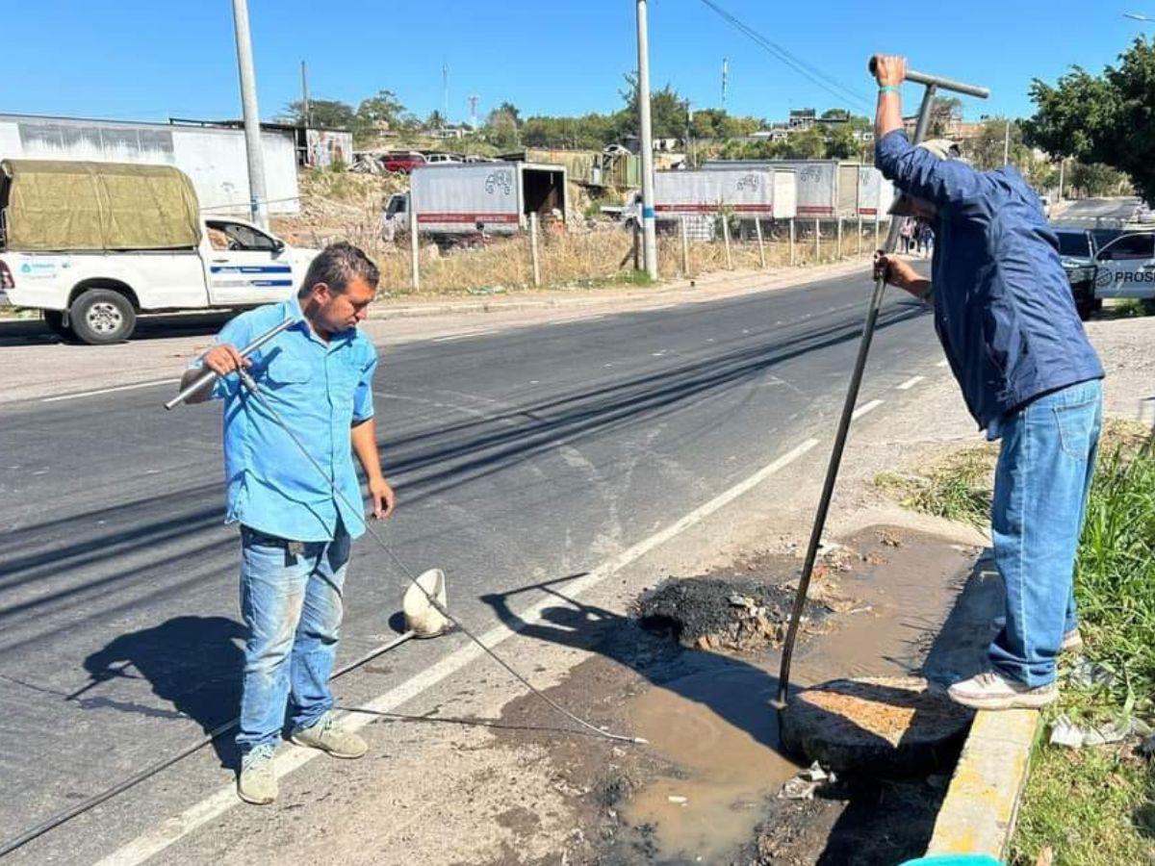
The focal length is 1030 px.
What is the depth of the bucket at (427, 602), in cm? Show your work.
Edges: (429, 569), (429, 637)
Real size ≈ 31.9 cm
Size in the image = 637 − 569 = 68 px
Depth = focal length × real size ÷ size in the image = 1030 × 31.9 ÷ 68 = 483.2 cm
